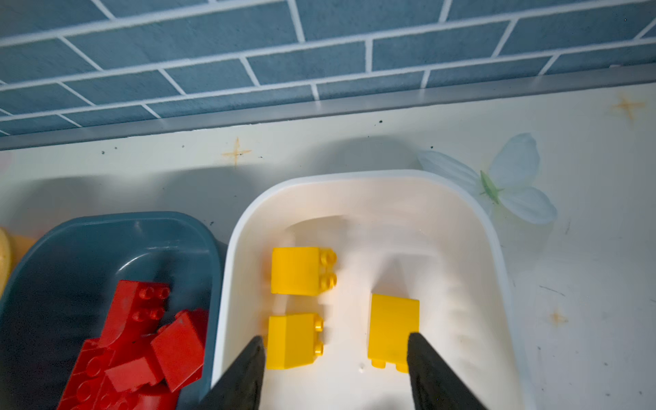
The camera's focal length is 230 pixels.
**What is the remaining forward travel for the fingers to reach the white container at (408, 232) in centimeters? Leave out the unit.**
10.9

**how much left or right till im lined up with the white container at (408, 232)
(in centimeters) Leave out the unit. Count right as positive.**
6.8

